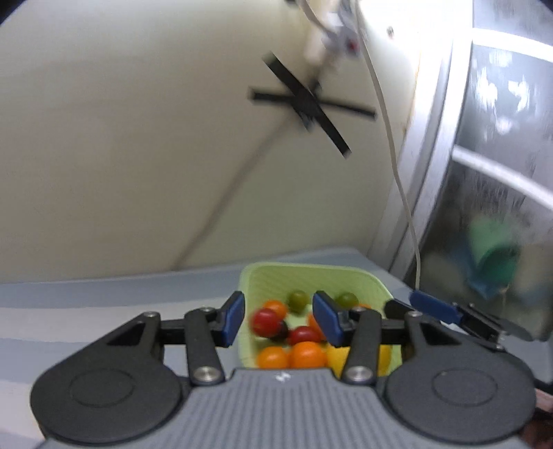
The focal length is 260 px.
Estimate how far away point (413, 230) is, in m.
0.35
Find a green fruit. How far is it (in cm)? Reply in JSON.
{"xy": [298, 298], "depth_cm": 29.9}
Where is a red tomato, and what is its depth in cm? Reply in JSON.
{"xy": [265, 325], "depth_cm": 23.6}
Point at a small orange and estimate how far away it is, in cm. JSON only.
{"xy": [306, 354], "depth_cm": 20.3}
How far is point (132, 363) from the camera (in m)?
0.06
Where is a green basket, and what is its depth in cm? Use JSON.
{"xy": [263, 281], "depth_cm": 30.3}
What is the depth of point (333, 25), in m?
0.22
